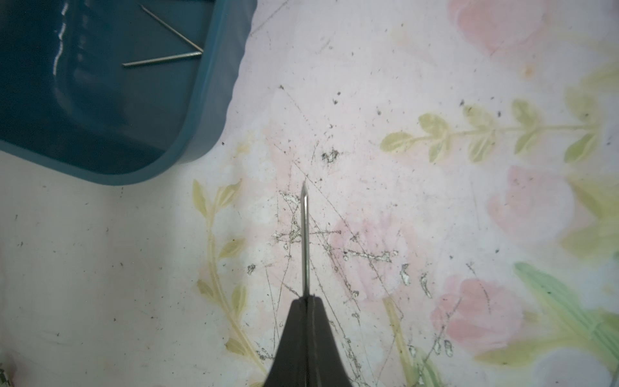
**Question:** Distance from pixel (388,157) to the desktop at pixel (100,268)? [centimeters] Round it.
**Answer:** 26 cm

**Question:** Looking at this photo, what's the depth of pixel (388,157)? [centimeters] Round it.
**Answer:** 17 cm

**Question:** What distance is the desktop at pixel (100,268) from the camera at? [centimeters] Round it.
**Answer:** 19 cm

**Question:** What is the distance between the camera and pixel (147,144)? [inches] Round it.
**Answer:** 7 in

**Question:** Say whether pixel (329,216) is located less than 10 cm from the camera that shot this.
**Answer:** No

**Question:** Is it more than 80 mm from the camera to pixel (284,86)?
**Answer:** Yes

